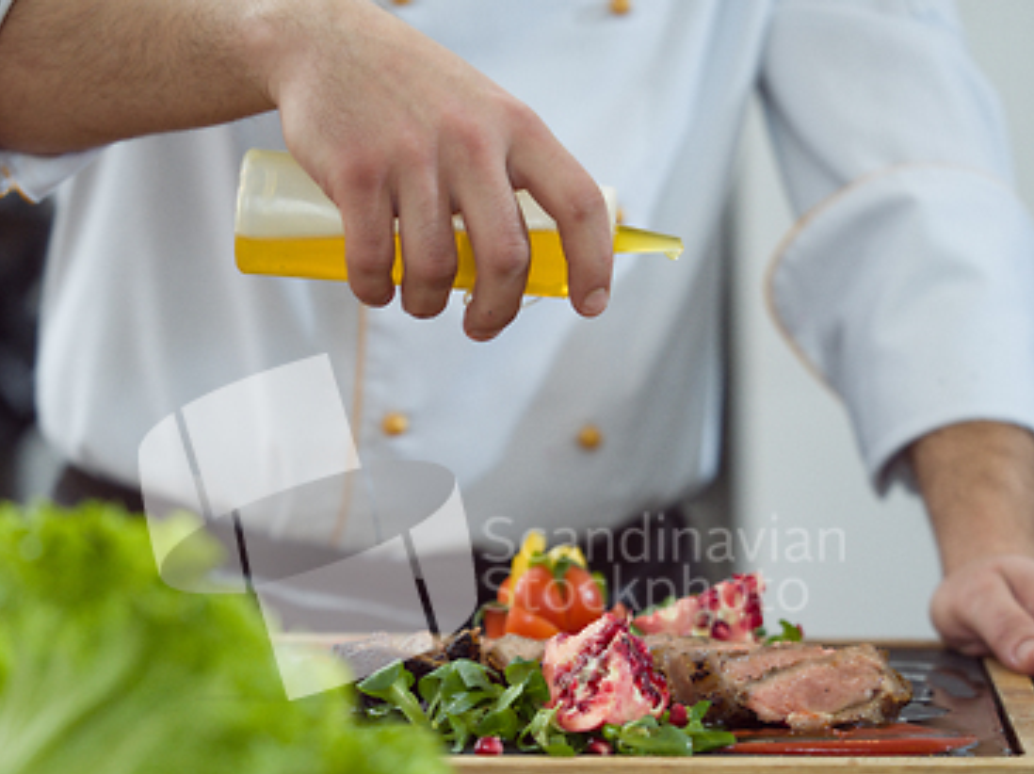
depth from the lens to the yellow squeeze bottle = 88.6 cm.
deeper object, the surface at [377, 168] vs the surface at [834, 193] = The surface at [834, 193].
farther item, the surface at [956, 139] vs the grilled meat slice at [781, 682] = The surface at [956, 139].
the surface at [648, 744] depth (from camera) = 87.7 cm.
